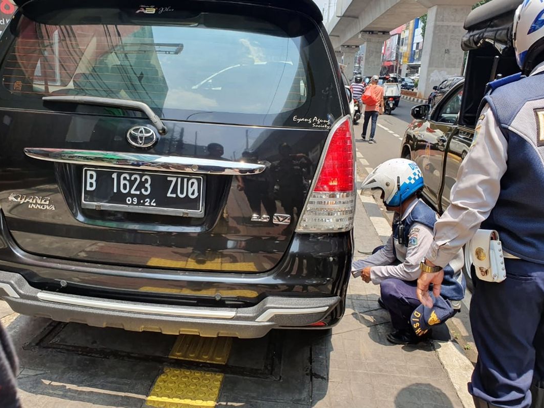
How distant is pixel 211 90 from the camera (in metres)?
2.04

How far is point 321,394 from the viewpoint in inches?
94.7

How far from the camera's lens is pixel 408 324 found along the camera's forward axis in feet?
9.56

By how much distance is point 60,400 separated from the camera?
7.28ft

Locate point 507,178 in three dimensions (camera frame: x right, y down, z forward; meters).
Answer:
(0.85, -0.09, 1.72)

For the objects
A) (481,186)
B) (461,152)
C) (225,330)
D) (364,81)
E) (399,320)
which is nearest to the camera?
(481,186)

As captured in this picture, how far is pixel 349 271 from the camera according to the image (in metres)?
2.17

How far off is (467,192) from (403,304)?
1277 mm

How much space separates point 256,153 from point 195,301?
0.69 meters

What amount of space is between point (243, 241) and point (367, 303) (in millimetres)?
1808

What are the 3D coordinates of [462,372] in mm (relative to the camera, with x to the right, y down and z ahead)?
(1081, 955, 2707)

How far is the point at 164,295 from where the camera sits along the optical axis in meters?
2.05

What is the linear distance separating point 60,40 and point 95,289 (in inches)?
45.2

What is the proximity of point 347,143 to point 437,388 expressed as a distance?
56.8 inches

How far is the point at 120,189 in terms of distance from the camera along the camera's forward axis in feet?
6.52

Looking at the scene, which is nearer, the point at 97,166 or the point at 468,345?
the point at 97,166

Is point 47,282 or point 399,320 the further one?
point 399,320

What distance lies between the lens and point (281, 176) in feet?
6.52

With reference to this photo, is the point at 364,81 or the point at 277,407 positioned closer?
the point at 277,407

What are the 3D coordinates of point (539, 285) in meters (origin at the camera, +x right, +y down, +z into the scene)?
(0.96, 0.29, 1.71)

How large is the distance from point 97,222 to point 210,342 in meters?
1.12

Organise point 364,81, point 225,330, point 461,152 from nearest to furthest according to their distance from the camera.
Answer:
point 225,330 → point 461,152 → point 364,81

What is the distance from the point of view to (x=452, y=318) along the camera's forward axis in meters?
3.51
